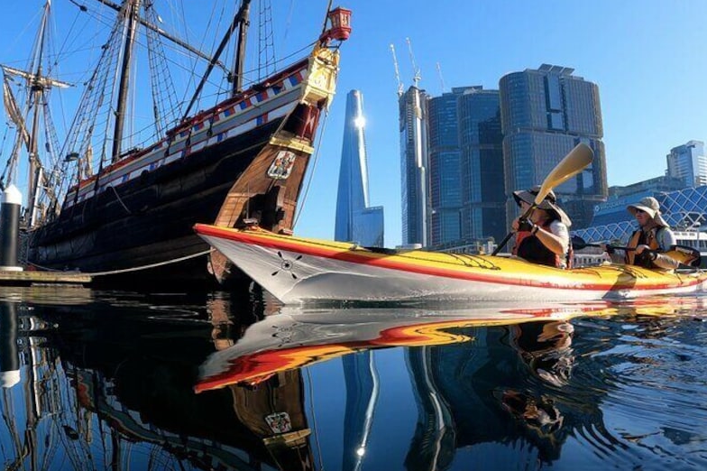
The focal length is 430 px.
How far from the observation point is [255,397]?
2.05 meters

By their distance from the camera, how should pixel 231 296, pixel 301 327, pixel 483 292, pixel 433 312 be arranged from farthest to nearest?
pixel 231 296 > pixel 483 292 > pixel 433 312 > pixel 301 327

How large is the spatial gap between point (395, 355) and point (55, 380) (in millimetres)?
2069

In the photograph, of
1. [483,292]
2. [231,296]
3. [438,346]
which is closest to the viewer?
[438,346]

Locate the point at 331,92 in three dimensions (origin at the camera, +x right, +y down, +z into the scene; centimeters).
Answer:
(-67, -431, 1312)

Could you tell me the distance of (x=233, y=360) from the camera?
2870 millimetres

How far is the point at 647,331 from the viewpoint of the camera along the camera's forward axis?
14.9 feet

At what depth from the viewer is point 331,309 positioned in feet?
21.0

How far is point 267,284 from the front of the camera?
6847mm

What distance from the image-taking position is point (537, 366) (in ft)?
9.06

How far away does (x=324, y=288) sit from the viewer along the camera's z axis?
6.76 m

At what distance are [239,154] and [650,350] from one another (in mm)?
11346

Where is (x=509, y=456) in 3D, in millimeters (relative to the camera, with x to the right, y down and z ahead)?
(534, 759, 1486)

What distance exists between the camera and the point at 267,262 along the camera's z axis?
6602 millimetres

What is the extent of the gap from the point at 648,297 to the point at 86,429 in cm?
1110

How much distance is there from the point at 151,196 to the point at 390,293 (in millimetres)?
10512

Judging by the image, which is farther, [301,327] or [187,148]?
[187,148]

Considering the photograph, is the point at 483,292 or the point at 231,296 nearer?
the point at 483,292

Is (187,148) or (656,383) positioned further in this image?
(187,148)

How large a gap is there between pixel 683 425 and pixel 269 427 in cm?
173

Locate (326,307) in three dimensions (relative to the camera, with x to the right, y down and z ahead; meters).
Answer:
(-0.41, 1.11, 6.70)

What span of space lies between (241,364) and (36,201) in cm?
3694

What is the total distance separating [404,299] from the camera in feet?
22.6
